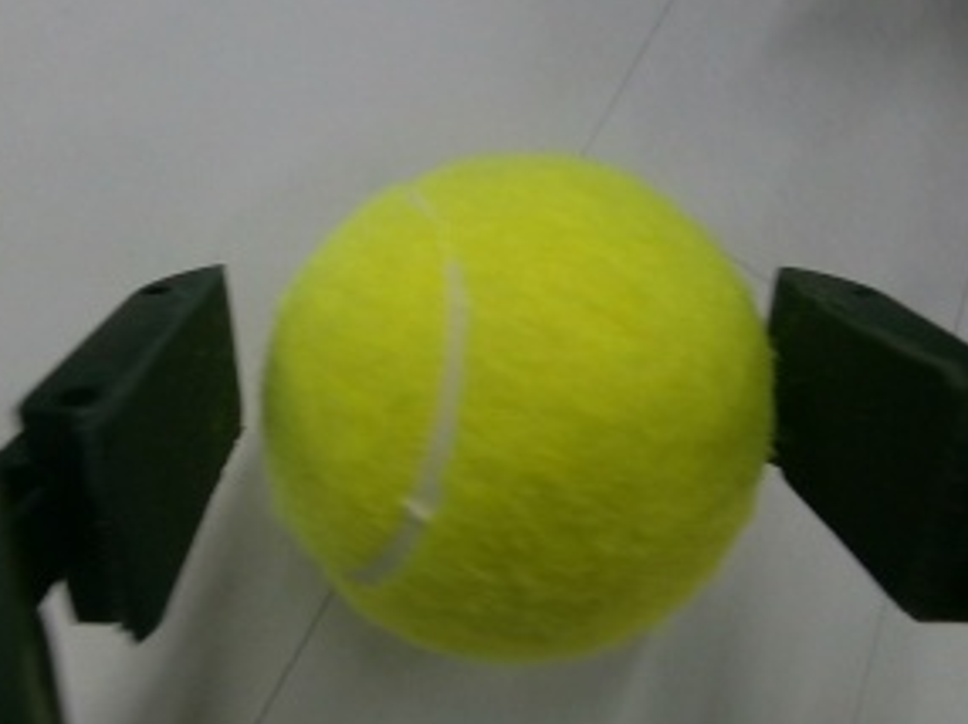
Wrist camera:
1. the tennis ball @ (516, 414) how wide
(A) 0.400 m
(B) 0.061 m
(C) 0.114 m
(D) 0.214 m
B
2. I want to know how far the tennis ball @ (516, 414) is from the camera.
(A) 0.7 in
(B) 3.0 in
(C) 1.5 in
B
